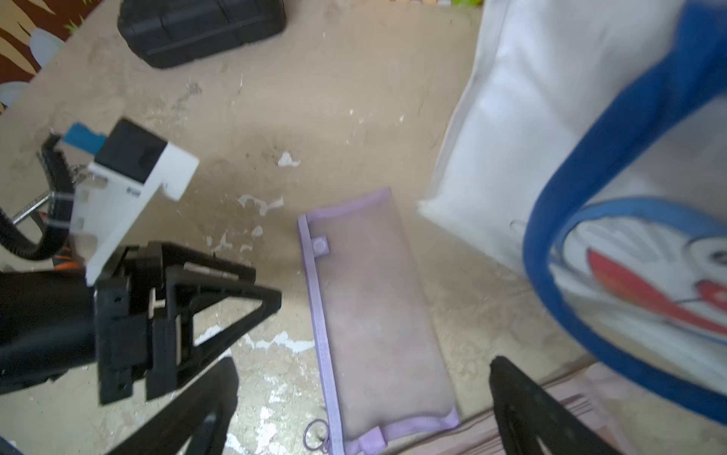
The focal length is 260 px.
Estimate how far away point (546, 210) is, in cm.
12.3
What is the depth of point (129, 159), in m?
0.15
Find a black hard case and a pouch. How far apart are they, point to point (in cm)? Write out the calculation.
Black hard case: at (201, 27), depth ≈ 38.9 cm
Pouch: at (378, 315), depth ≈ 26.3 cm
Difference across the image ≈ 45.2 cm
Depth difference = 38.9 - 26.3 = 12.6 cm
Distance = √(difference across the image² + depth difference²) = √(45.2² + 12.6²) = 46.9 cm
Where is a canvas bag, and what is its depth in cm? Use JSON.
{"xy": [511, 137], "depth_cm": 14.6}
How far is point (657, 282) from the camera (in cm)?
13.2
